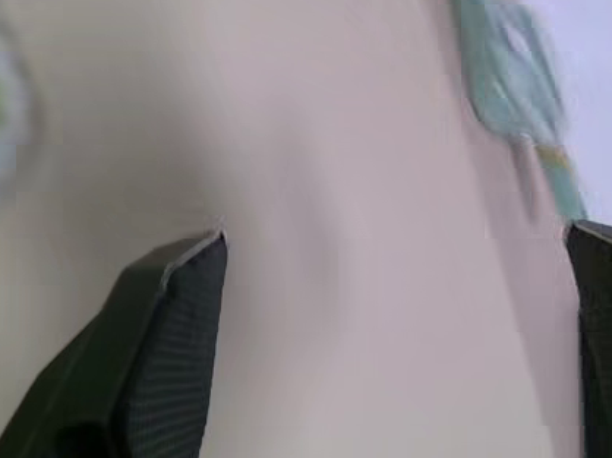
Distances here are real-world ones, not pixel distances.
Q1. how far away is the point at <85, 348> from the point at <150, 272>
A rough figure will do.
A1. 14 mm.

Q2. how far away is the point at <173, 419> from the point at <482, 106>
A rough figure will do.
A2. 388 mm.

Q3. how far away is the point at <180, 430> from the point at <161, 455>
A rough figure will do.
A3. 6 mm.

